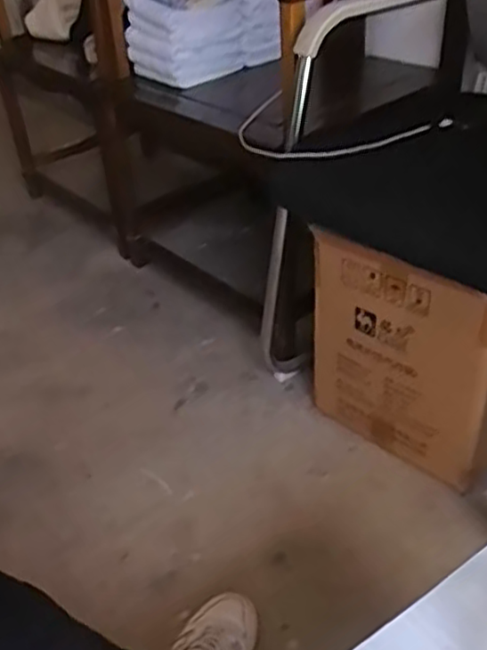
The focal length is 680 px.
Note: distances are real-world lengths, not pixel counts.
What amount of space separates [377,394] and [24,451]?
626mm

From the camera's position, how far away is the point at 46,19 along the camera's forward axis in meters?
1.934

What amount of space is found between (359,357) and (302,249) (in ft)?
0.768

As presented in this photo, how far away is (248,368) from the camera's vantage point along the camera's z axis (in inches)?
53.79

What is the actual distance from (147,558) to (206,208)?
3.464 ft

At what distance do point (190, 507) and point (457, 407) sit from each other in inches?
17.22

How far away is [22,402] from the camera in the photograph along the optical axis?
1295 mm

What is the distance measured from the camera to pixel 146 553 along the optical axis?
100.9 centimetres

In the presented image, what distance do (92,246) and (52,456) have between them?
2.623ft

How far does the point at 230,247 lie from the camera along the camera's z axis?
182.0 centimetres

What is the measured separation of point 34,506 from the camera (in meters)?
1.109

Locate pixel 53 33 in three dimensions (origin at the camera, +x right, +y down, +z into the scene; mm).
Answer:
(-514, -786, 1891)

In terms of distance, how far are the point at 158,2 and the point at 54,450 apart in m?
0.889

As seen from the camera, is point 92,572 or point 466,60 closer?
point 92,572

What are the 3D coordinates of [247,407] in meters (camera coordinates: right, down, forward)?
(0.006, 0.157, 1.293)

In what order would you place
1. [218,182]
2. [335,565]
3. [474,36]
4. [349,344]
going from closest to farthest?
1. [335,565]
2. [349,344]
3. [474,36]
4. [218,182]

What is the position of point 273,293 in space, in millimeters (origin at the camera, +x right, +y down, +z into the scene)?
(53, -56, 1236)

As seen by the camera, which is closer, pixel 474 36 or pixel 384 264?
pixel 384 264

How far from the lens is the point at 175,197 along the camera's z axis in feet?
5.962

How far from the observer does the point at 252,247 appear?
1817mm

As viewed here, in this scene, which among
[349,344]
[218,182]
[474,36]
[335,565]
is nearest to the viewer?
[335,565]

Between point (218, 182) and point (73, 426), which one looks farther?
point (218, 182)

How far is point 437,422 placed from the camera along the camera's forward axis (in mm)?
1038
